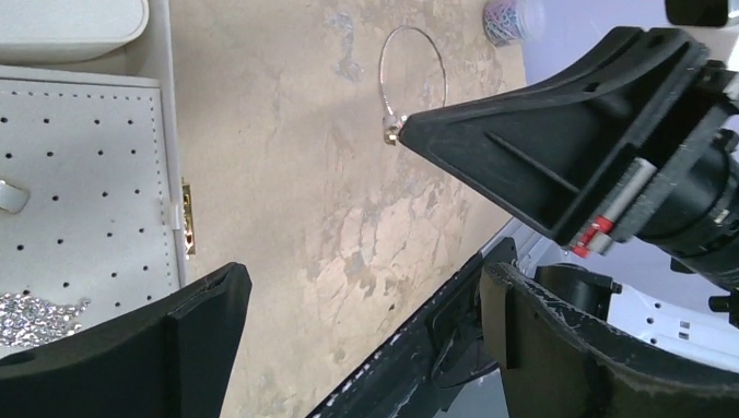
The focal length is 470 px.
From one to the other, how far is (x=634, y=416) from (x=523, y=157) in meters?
0.152

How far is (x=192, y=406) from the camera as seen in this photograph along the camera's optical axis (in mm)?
108

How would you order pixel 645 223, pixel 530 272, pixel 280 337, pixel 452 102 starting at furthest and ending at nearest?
pixel 530 272 > pixel 452 102 > pixel 280 337 > pixel 645 223

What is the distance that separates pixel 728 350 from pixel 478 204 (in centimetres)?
28.1

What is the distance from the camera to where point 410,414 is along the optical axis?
46.6cm

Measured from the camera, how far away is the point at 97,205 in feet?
0.616

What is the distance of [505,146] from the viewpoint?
0.201 m

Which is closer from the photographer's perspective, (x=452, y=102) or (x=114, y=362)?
(x=114, y=362)

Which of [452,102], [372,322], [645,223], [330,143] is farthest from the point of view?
[452,102]

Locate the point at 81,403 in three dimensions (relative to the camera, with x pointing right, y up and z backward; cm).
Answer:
(-4.1, -2.8, -7.0)

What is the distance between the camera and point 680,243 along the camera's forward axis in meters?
0.217

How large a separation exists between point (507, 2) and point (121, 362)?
1.881 ft

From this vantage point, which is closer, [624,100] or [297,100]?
[624,100]

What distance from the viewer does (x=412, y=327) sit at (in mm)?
470

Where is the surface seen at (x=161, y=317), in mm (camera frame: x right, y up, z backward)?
(-42, -22, -99)

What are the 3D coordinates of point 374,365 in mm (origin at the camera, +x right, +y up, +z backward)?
(5, -141, -429)

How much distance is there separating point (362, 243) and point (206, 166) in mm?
159

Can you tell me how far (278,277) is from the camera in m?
0.351

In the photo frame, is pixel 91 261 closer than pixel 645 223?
Yes

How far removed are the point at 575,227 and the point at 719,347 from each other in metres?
0.327

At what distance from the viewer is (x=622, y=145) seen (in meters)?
0.190

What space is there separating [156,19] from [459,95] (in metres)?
0.384

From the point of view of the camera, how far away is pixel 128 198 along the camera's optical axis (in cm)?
19.5
